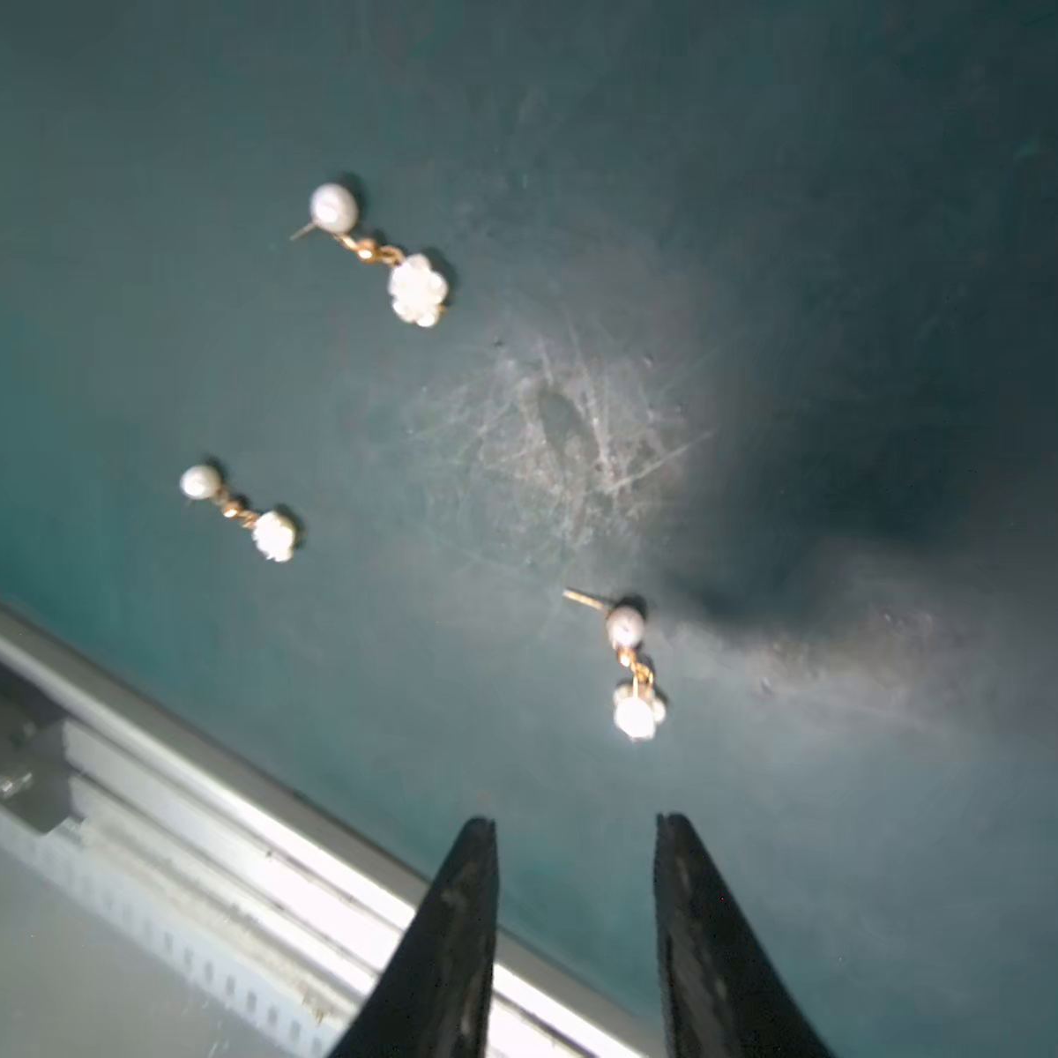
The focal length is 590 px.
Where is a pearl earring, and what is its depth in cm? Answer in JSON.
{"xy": [638, 703], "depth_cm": 13.2}
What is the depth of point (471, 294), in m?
0.12
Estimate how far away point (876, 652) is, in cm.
11.3
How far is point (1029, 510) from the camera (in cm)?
9.7
